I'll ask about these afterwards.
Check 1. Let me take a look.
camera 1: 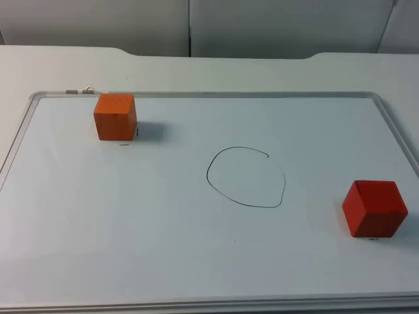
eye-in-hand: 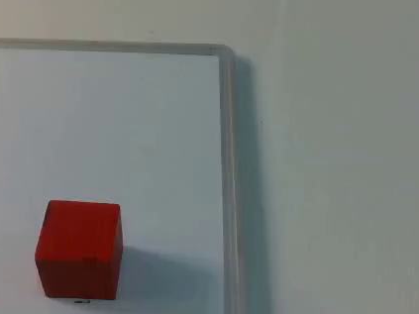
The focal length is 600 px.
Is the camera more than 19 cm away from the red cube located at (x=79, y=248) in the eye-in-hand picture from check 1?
yes
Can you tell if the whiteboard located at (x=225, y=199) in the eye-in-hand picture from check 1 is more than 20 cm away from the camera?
yes
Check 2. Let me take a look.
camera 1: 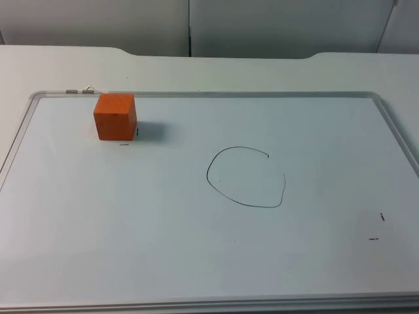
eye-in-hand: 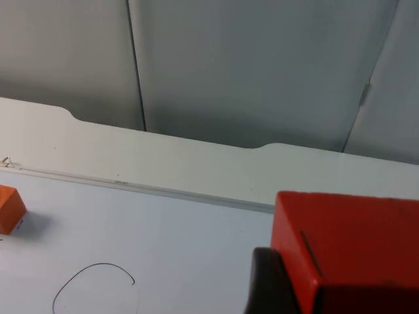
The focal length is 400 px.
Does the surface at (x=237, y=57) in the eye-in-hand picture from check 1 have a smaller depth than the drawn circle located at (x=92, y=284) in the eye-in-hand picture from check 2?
no
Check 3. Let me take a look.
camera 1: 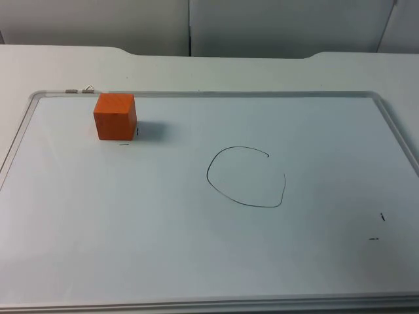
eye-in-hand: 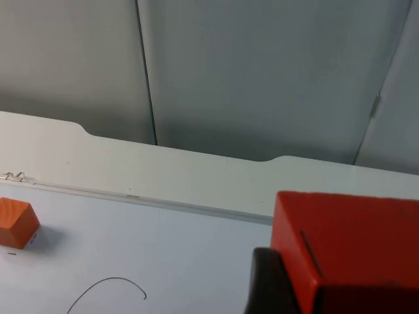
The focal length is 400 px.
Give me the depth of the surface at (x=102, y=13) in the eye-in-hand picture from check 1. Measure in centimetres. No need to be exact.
69 cm
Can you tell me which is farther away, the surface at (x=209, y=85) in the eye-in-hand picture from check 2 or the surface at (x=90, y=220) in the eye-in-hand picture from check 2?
the surface at (x=209, y=85) in the eye-in-hand picture from check 2
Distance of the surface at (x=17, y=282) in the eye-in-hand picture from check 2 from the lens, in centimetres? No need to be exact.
53 cm
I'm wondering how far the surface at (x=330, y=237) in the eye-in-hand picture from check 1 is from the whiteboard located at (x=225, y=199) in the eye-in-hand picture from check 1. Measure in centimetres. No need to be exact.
9 cm
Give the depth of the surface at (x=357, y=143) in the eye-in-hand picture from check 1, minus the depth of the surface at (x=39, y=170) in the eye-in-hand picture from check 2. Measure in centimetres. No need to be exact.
-12 cm
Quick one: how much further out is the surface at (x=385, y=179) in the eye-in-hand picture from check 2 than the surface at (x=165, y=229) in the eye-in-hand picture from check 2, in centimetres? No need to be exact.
10 cm
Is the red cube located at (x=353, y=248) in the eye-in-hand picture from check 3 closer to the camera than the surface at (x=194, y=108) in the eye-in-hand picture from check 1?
yes
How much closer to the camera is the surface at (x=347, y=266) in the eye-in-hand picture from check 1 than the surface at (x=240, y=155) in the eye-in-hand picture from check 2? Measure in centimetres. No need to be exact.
26 cm
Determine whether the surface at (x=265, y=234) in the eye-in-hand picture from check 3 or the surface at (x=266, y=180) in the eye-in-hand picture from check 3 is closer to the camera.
the surface at (x=265, y=234) in the eye-in-hand picture from check 3
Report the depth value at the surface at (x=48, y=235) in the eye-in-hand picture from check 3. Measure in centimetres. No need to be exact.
61 cm
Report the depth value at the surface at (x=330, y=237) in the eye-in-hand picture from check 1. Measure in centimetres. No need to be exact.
48 cm
